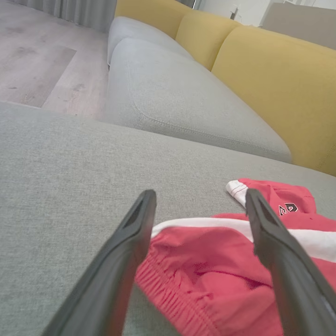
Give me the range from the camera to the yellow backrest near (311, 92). Roughly 73.9 cm
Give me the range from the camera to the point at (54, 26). Roughly 251.8 cm
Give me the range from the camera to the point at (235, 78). Roughly 123.0 cm
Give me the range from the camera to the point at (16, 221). Roughly 17.7 cm
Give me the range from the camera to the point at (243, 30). Roughly 130.3 cm
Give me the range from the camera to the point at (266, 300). Roughly 13.7 cm
